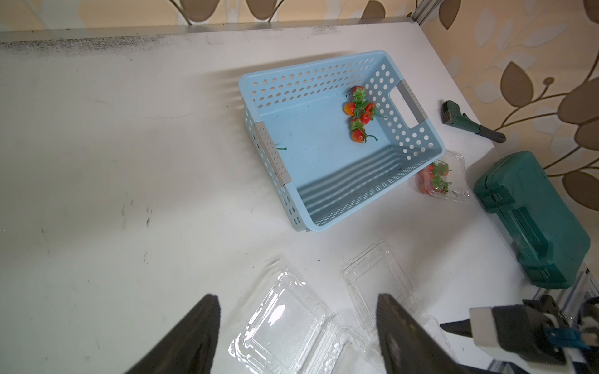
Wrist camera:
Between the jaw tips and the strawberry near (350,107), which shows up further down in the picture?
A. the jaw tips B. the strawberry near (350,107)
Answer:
A
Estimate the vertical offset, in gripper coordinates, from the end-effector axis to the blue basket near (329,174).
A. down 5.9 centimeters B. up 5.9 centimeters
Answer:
A
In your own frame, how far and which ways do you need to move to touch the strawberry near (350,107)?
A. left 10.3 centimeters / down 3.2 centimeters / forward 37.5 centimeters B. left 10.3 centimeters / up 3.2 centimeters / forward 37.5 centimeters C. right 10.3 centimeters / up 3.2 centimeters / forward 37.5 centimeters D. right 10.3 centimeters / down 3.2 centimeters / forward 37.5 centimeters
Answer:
C
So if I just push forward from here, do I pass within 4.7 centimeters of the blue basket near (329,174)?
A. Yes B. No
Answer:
B
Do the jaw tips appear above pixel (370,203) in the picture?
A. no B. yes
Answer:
A
